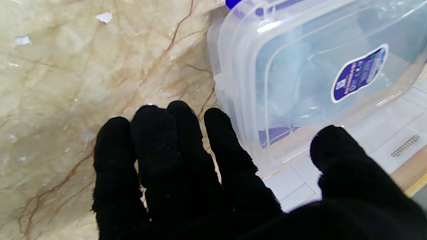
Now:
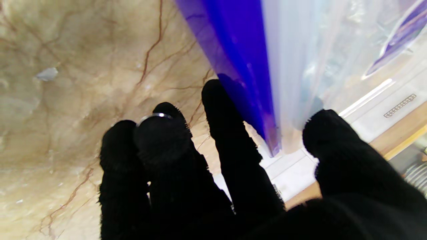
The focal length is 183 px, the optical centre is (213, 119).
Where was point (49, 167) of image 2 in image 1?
[65, 122]
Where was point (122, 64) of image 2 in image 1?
[158, 27]
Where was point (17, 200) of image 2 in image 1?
[20, 157]
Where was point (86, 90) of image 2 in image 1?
[125, 42]
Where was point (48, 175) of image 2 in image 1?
[61, 132]
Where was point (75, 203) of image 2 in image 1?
[69, 188]
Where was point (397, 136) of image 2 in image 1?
[410, 176]
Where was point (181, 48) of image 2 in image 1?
[203, 26]
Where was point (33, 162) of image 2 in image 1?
[56, 108]
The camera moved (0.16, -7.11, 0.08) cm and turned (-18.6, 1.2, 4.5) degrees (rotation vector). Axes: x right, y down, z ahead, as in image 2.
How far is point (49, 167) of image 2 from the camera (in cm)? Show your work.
In image 1: (65, 122)
Lens distortion: small
Corrected for the turn = (65, 122) rotated by (18.6, -1.2, -4.5) degrees = (51, 73)
Parallax in y = 73 − 167 = -94 px
Pixels from centre = 73 − 119 = -46 px
Depth = (focal length × move down − pixels from centre × move ahead) ÷ parallax = (183 × (-7.11) − (-46) × 0.08) ÷ (-94) = (-1301.13 − (-3.68)) ÷ (-94) = -1297.45 ÷ (-94) = 13.8 cm
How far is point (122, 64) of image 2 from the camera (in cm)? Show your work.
In image 1: (158, 27)
Lens distortion: small
Corrected for the turn = (158, 27) rotated by (18.6, -1.2, -4.5) degrees = (127, -60)
Parallax in y = -60 − 64 = -124 px
Pixels from centre = -60 − 119 = -179 px
Depth = (focal length × move down − pixels from centre × move ahead) ÷ parallax = (183 × (-7.11) − (-179) × 0.08) ÷ (-124) = (-1301.13 − (-14.32)) ÷ (-124) = -1286.81 ÷ (-124) = 10.4 cm
